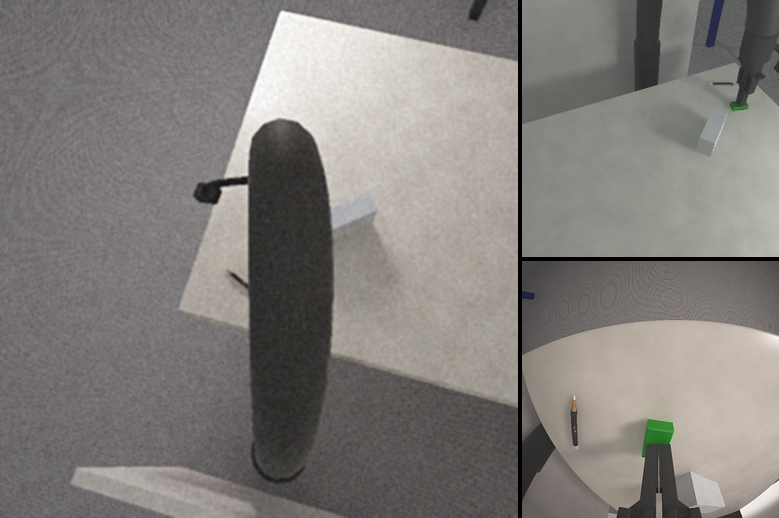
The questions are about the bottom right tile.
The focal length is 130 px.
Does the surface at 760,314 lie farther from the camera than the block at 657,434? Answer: yes
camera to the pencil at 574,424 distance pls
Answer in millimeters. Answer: I'd say 121 millimeters.
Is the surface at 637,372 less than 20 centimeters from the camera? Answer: yes
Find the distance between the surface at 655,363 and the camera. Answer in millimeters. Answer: 99 millimeters from the camera.
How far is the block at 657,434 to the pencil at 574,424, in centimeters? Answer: 9.3 centimeters or so.
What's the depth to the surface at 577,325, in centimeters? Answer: Looks like 70.8 centimeters.
